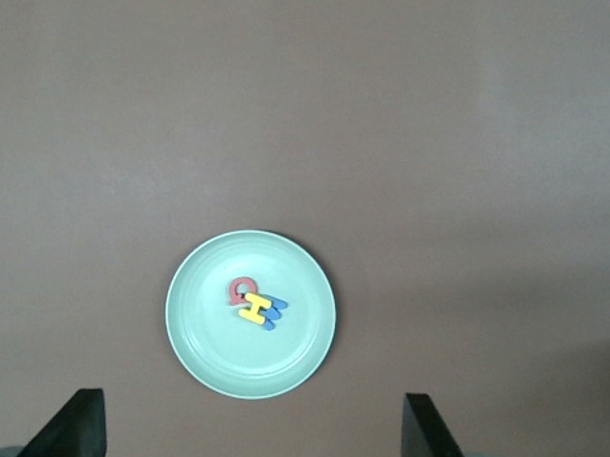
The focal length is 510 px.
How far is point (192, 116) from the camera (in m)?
0.607
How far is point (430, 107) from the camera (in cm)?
59.3
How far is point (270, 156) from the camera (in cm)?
60.5
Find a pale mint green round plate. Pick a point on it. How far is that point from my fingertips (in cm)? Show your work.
Where the fingertips would meet: at (255, 418), depth: about 16.4 cm
Pale mint green round plate: at (244, 360), depth: about 61.0 cm
Forward = object depth - fingertip depth = 61.0 - 16.4 = 44.6 cm
Right of the fingertips: about -4.1 cm
Down from the fingertips: about 9.7 cm
Total distance = sqrt(forward^2 + right^2 + down^2) = sqrt(44.6^2 + (-4.1)^2 + 9.7^2) = 45.8 cm
